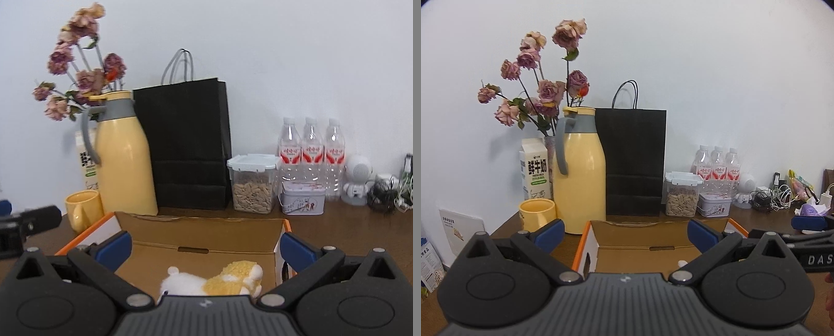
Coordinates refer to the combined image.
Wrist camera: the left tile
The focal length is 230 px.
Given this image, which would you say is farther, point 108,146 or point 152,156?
point 152,156

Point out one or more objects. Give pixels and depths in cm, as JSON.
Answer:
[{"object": "open box", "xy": [203, 233], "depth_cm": 39.2}, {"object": "bench", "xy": [360, 233], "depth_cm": 39.0}, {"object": "plush toy", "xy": [215, 279], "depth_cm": 24.5}]

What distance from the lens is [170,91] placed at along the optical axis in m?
0.562

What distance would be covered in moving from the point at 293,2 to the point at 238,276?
69.3 cm

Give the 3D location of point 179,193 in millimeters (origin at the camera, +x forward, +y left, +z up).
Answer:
(604, 72, -68)

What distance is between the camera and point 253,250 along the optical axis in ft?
1.246

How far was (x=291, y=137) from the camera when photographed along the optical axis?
0.581 metres

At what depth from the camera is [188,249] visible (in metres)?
0.405

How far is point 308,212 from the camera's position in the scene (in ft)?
1.651

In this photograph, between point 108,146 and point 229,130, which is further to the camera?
point 229,130

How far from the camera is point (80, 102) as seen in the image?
530 millimetres

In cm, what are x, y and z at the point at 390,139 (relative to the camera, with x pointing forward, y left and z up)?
(51.6, -54.8, 9.4)

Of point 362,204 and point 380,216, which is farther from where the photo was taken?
point 362,204

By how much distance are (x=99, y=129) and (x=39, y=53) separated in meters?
0.783

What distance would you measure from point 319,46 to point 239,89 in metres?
0.272

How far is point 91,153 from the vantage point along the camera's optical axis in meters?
0.448

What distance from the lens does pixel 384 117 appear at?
0.509 m

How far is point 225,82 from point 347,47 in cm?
38.1
